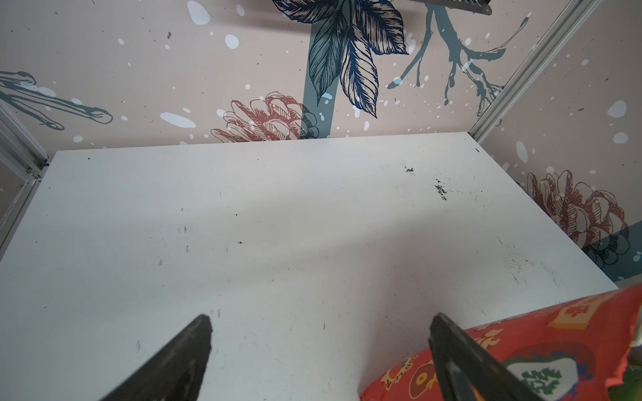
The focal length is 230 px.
### How far forward of the tool tip is the large red packet at (x=560, y=346), along the tool axis?
a) 1.6 cm b) 0.3 cm c) 3.5 cm d) 0.7 cm
c)

### In the left-right direction, how far is the large red packet at (x=560, y=346) from the fingers?
a) 17.3 cm to the right b) 17.3 cm to the left
a)

### What is the up/down distance the TCP must travel in the tool frame to align with the large red packet at (x=560, y=346)?
a) 7.4 cm down b) 7.4 cm up
a)

